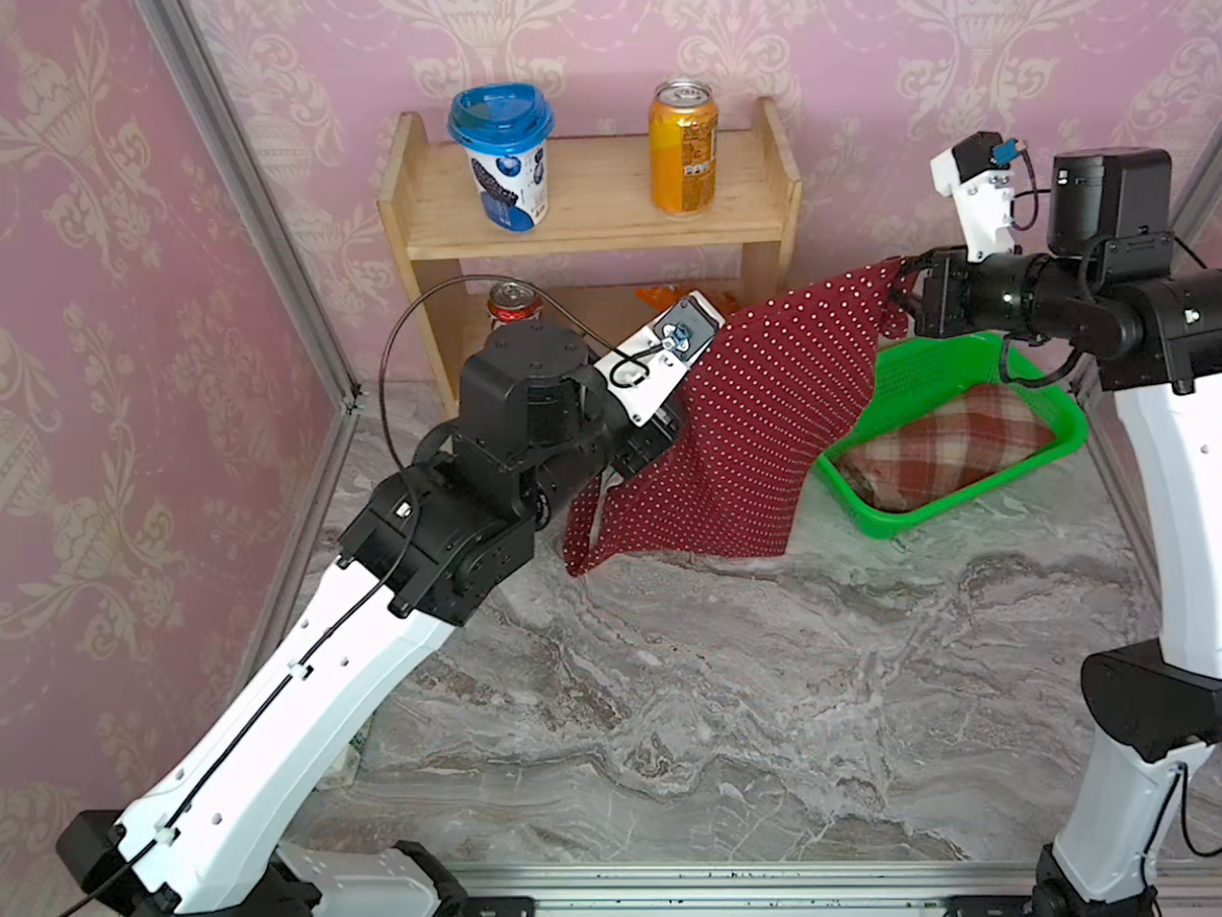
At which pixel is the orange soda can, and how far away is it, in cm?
(685, 116), 70.2 cm
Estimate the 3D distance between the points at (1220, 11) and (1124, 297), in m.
0.609
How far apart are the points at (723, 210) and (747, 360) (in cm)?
22.8
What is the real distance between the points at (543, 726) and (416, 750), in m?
0.144
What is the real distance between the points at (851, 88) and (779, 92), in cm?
8.3
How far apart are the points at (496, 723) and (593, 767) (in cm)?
12.5
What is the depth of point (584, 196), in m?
0.809
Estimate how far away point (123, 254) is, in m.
0.778
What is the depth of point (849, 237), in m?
1.042
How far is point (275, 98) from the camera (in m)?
0.911
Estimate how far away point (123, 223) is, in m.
0.781
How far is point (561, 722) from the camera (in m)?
0.892
